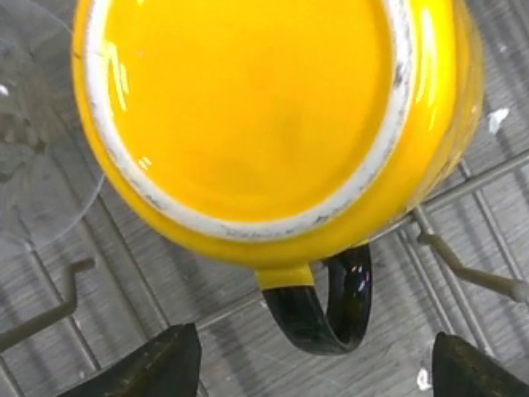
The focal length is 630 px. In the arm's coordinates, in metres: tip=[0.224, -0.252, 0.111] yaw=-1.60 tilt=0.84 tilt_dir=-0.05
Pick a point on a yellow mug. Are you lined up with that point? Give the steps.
Yellow mug: pixel (279, 50)
Where the gripper would land, going straight down: (314, 337)
Gap right in the picture ≈ -0.008 m
Gap up in the picture ≈ 0.061 m
Picture right, in the arm's axes = (cos(yaw), sin(yaw)) = (cos(-1.60), sin(-1.60)) = (-0.029, -1.000)
Picture up, in the arm's axes = (-sin(yaw), cos(yaw)) = (1.000, -0.029)
Move = gap right × picture right + gap up × picture up = -0.008 × (-0.029, -1.000) + 0.061 × (1.000, -0.029) = (0.061, 0.006) m
New position = tip + move = (0.224, -0.252) + (0.061, 0.006) = (0.285, -0.246) m
Distance to move = √(0.061² + 0.006²) = 0.061 m
Lined up (within 0.02 m)? 0.061 ≥ 0.02, so no
